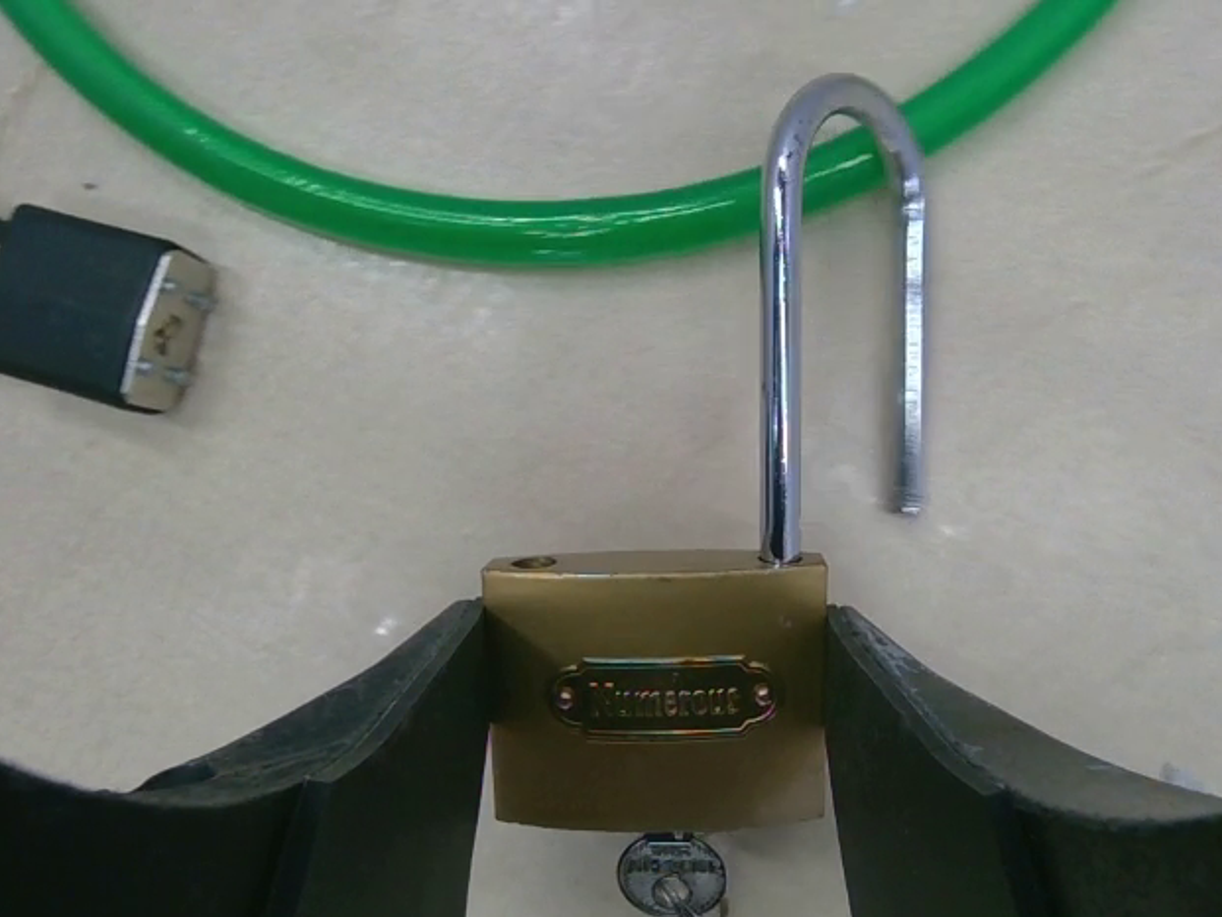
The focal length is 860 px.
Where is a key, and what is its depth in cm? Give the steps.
Pixel: (670, 888)
Edges: (618, 861), (724, 891)
Size in pixels = sqrt((724 - 618)**2 + (891 - 861)**2) = 110 px
Actual size ~ 2.1 cm
Depth = focal length * actual size / size in pixels = 860 * 2.1 / 110 = 16.4 cm
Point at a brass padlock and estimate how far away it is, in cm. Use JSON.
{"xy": [658, 687], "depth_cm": 13.8}
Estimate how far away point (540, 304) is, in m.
0.176
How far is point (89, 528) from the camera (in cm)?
17.9
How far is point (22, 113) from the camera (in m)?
0.175
